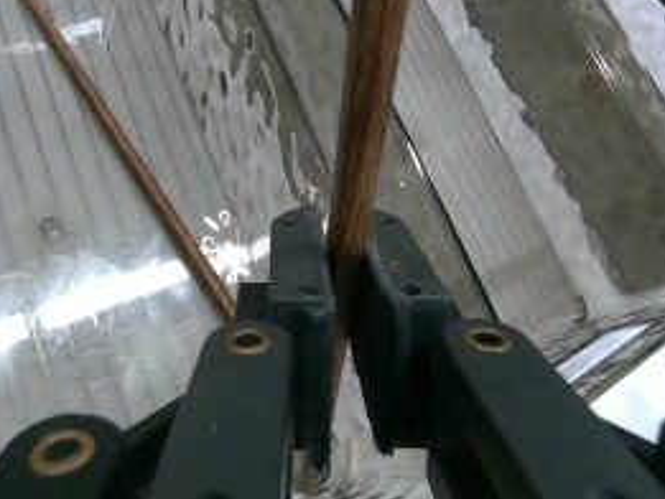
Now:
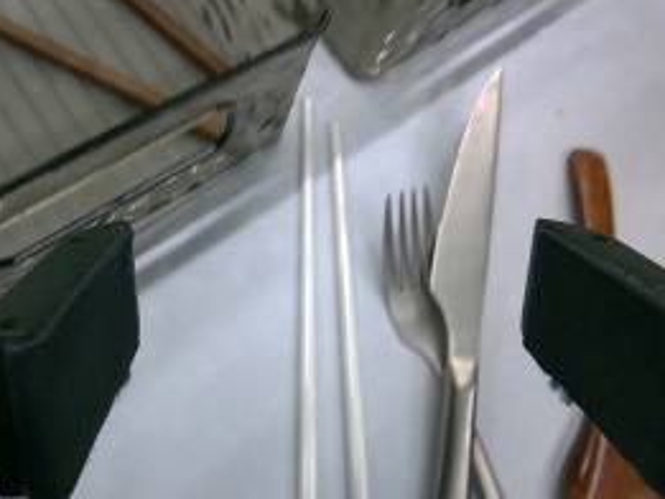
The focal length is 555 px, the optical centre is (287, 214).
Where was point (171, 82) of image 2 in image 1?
hidden
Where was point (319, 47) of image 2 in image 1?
hidden
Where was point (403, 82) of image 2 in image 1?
hidden
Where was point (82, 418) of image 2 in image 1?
on the gripper
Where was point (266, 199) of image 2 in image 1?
out of view
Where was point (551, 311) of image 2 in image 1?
on the gripper
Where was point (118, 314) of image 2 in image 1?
on the gripper
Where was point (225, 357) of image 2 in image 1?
out of view
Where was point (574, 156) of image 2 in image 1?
out of view
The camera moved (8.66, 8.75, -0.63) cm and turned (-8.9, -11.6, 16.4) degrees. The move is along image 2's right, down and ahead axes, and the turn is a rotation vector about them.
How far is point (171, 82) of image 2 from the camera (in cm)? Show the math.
Match in image 1: hidden, so can't triangulate
Depth by eye ≈ 22.6 cm
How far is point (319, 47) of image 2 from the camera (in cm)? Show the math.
Match in image 1: hidden, so can't triangulate
Depth by eye ≈ 24.5 cm
